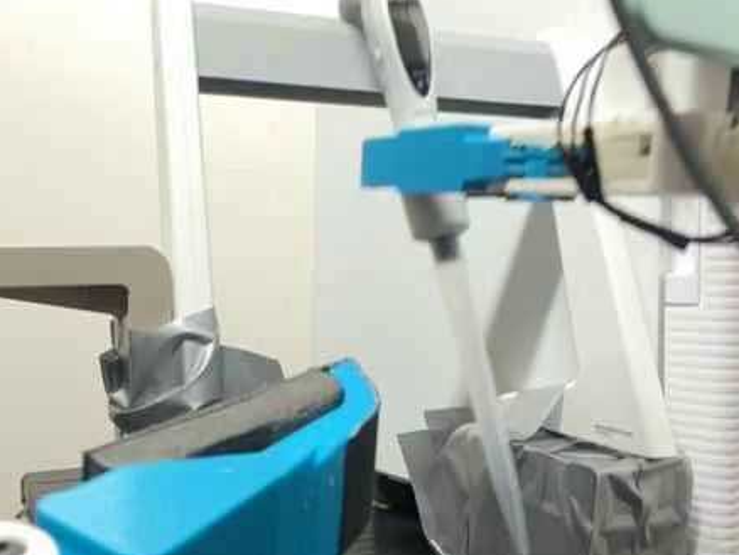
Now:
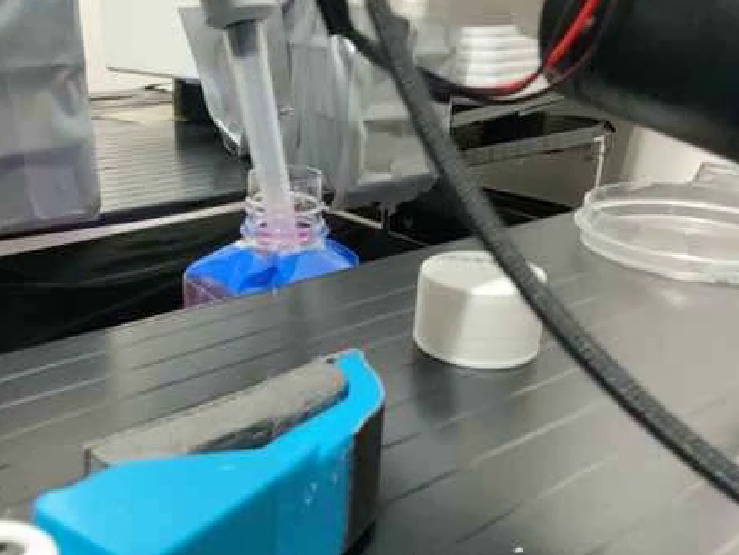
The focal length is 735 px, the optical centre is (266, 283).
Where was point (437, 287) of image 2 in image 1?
out of view
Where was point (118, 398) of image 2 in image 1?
out of view
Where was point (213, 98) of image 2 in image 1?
[427, 518]
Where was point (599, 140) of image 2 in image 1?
out of view
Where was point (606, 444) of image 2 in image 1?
out of view
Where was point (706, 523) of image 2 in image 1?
out of view
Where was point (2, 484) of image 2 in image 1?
out of view
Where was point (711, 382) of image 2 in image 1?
out of view
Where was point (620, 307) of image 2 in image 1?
out of view
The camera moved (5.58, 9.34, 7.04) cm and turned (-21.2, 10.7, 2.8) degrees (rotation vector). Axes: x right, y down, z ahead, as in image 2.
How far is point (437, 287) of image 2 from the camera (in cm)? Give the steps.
Match in image 1: out of view, so can't triangulate
Depth by eye ≈ 22.9 cm
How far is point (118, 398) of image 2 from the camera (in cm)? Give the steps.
Match in image 1: out of view, so can't triangulate
Depth by eye ≈ 21.0 cm
